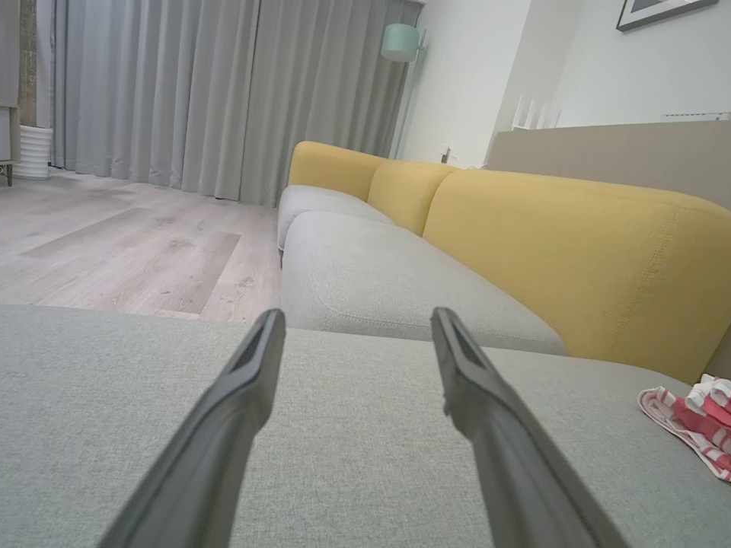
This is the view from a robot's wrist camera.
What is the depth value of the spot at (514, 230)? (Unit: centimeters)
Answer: roughly 110.4 cm
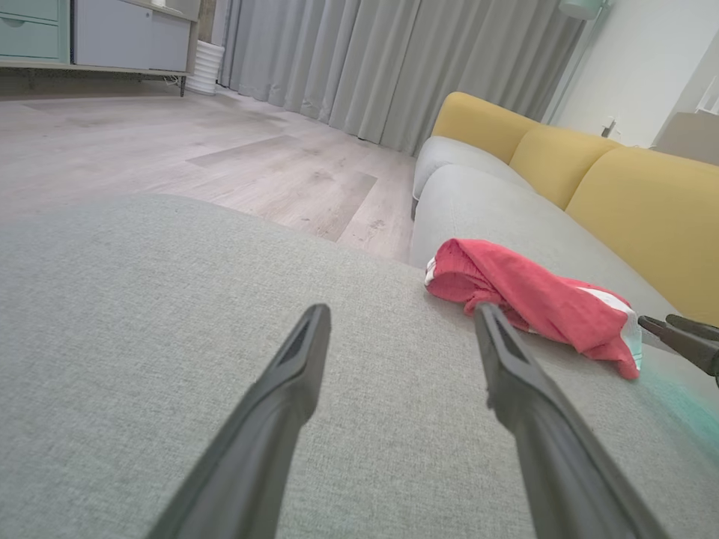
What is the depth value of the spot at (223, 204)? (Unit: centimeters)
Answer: roughly 133.1 cm
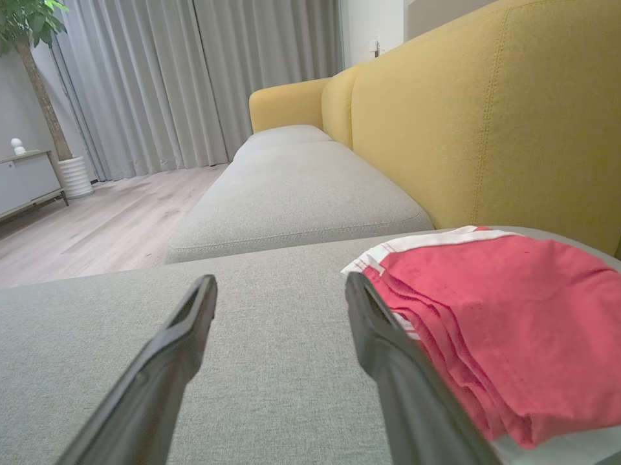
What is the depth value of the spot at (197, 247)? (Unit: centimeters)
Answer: roughly 60.2 cm
